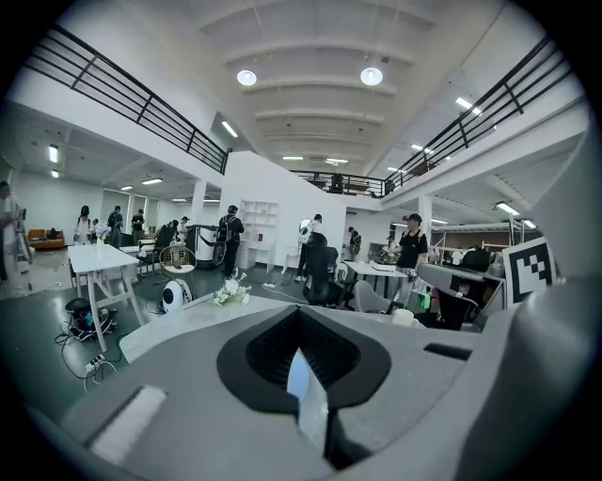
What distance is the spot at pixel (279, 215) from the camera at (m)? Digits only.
3.97
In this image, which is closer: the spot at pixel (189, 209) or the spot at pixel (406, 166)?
spot at pixel (406, 166)
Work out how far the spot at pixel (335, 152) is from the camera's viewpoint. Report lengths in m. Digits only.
6.85
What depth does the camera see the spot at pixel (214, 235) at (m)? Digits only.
3.26
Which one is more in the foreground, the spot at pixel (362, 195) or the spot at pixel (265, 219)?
spot at pixel (265, 219)
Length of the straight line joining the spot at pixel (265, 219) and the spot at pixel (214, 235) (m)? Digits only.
1.45
